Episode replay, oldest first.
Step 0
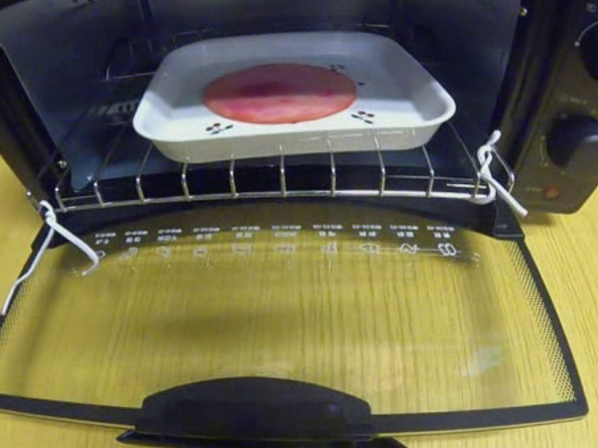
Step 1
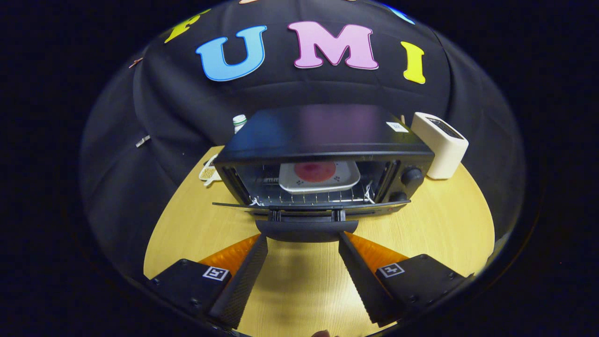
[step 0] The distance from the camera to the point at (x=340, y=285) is 238 mm.
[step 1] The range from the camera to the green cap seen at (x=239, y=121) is 407 mm.
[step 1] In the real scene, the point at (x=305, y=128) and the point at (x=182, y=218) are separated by 479 mm, point to point.
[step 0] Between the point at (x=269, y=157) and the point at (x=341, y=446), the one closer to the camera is the point at (x=341, y=446).
